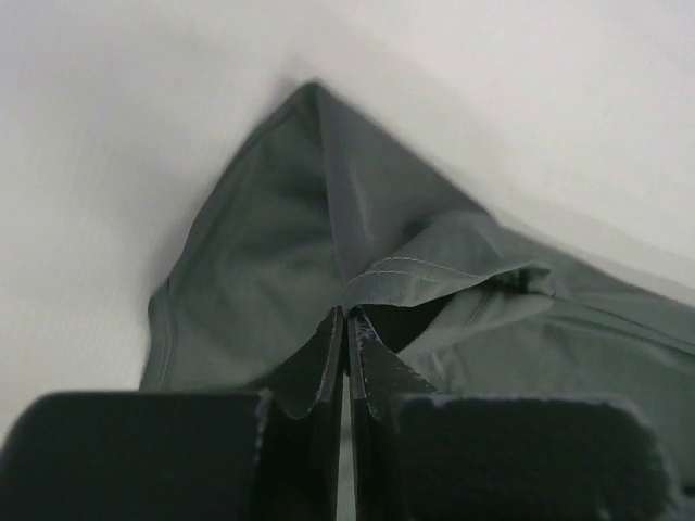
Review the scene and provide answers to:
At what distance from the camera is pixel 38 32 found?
0.196 meters

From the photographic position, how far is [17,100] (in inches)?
7.94

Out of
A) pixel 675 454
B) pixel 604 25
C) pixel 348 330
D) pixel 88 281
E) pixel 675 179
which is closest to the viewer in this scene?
pixel 348 330

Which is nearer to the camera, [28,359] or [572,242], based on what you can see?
[28,359]

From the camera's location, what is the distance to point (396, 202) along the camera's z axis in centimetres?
23.9

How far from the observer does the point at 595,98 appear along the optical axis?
281 millimetres

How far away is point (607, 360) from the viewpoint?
341 millimetres

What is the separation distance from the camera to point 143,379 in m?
0.244

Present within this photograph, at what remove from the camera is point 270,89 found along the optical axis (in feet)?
0.745

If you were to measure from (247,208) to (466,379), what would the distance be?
199 millimetres

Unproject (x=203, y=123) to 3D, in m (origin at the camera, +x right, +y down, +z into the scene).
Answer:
(-0.074, -0.076, 0.223)

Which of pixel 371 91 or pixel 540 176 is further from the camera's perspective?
pixel 540 176

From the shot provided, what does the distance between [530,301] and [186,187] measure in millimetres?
237

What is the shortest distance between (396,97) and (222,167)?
0.107m

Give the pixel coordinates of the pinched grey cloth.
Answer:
(358, 284)

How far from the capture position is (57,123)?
20.7 cm

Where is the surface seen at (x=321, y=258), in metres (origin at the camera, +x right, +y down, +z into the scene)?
(-0.013, -0.005, 0.249)

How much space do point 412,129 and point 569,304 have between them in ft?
0.592
